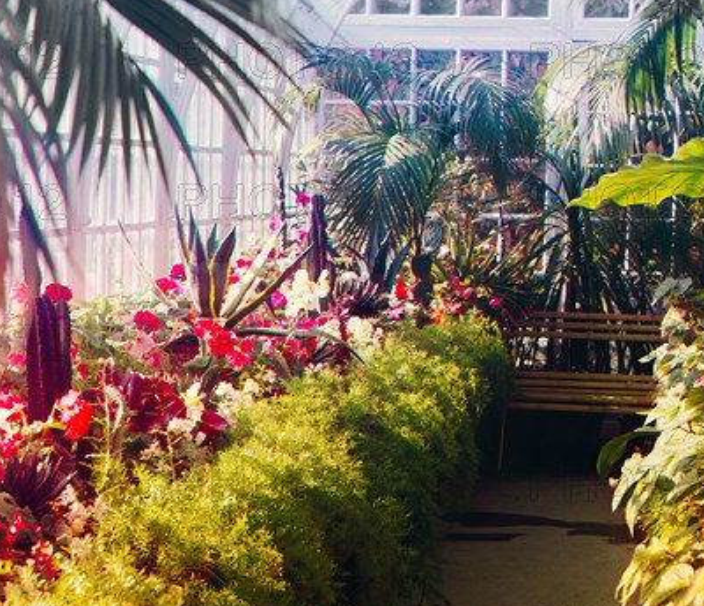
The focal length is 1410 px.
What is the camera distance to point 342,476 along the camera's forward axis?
3462 mm

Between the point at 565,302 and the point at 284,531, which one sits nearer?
the point at 284,531

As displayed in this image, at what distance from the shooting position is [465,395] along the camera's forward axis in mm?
5831

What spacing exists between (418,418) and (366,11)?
649 cm

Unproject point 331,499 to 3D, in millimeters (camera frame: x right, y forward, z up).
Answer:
(-48, 3310, -463)

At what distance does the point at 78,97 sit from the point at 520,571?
4.55 metres

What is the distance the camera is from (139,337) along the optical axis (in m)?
4.74

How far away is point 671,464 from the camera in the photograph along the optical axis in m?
4.00

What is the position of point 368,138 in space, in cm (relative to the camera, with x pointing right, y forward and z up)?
(9, 804, 93)

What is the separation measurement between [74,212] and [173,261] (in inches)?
272

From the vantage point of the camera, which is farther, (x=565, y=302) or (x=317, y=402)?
(x=565, y=302)

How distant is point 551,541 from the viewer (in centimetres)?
609

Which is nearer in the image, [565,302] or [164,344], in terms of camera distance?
[164,344]

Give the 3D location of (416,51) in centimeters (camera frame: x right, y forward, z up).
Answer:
(47, 1046, 185)

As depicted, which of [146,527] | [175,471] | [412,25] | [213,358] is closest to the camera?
[146,527]

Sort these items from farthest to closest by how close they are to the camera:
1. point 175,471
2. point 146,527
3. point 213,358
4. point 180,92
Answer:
point 180,92 → point 213,358 → point 175,471 → point 146,527

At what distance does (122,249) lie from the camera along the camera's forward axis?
7.36m

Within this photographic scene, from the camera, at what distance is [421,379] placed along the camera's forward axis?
528cm

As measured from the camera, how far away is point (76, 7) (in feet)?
4.08

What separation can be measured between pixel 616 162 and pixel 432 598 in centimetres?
447

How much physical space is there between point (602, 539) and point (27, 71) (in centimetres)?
528

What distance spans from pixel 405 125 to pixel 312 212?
184cm

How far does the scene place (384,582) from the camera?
353 cm
